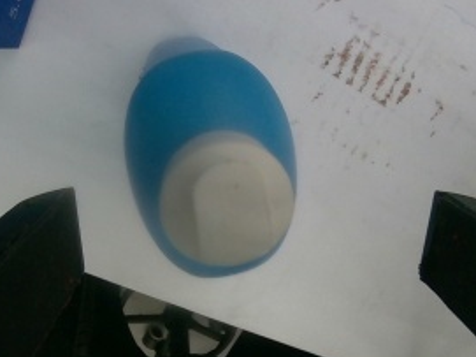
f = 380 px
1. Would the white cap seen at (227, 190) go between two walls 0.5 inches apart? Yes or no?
no
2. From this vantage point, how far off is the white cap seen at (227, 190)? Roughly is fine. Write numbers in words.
three inches
